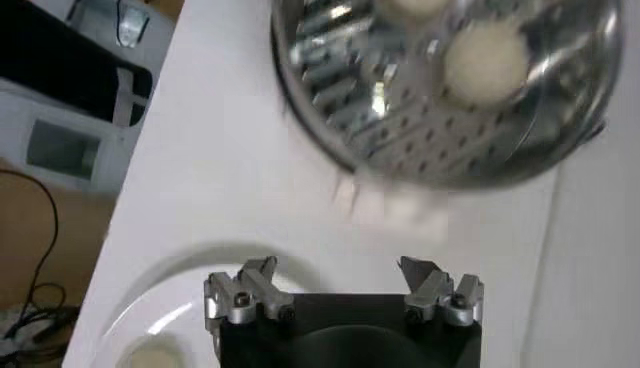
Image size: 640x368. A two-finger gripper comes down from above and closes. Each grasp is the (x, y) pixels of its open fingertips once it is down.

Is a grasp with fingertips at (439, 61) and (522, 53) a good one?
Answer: Yes

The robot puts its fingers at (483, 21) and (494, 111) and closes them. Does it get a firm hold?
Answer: Yes

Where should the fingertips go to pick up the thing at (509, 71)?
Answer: [[478, 20], [485, 111]]

